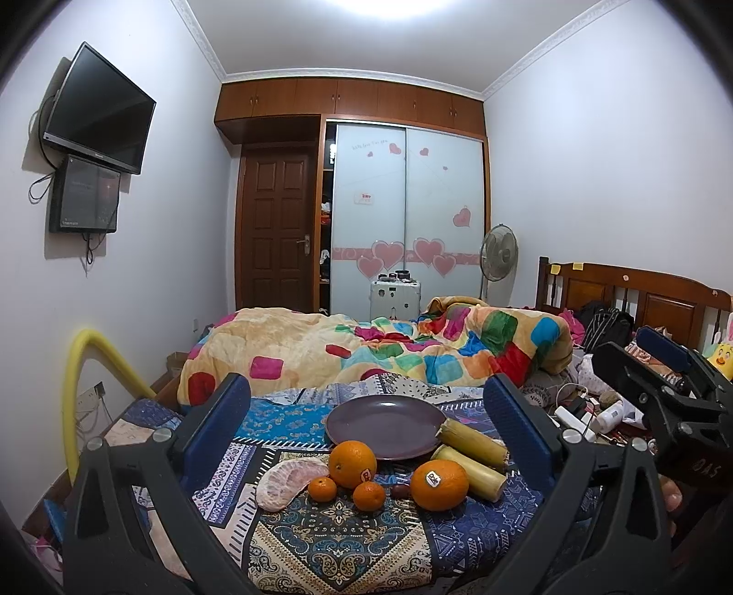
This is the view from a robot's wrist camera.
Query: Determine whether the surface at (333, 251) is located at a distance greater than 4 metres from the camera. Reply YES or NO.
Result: NO.
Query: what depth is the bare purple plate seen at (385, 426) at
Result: Around 0.43 metres.
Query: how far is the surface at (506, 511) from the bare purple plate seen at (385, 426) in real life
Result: Around 0.25 metres.
